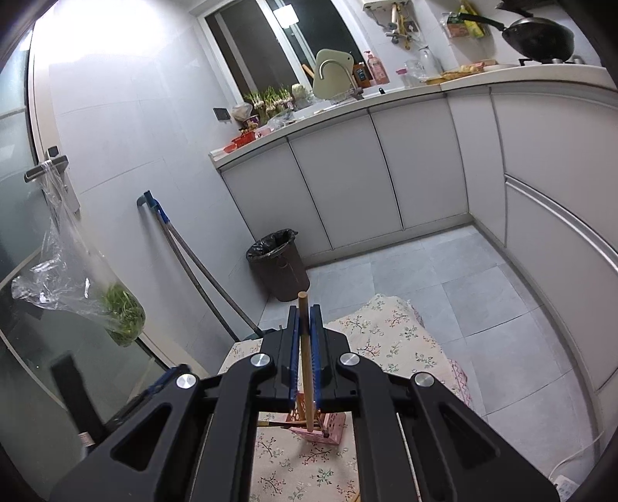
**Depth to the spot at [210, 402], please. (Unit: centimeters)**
6.1

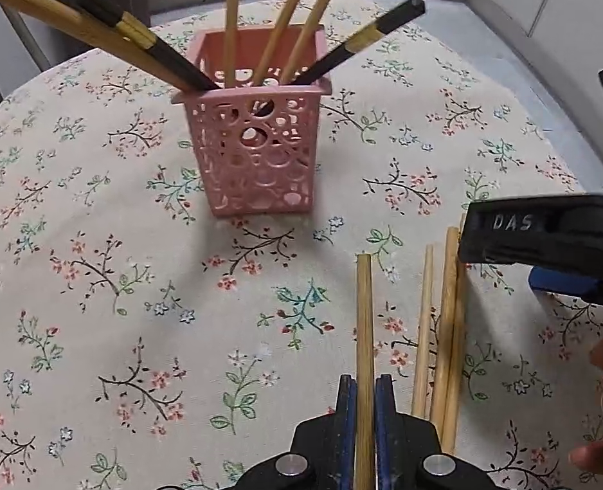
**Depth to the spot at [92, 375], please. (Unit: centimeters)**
20.2

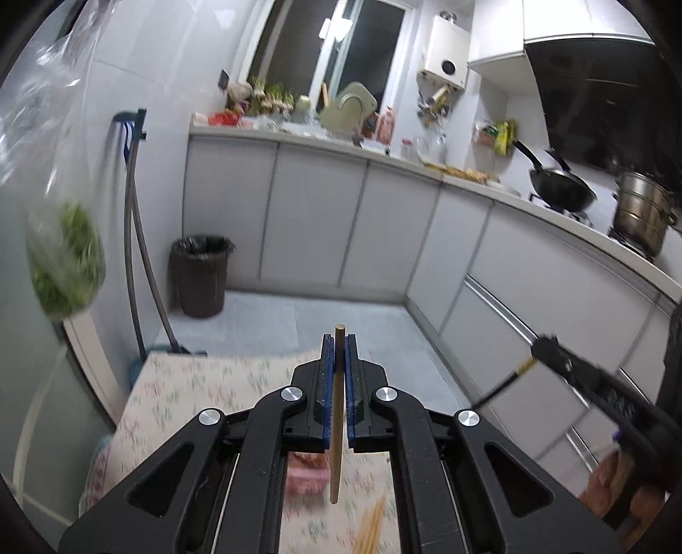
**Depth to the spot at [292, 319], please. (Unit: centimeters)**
117.5

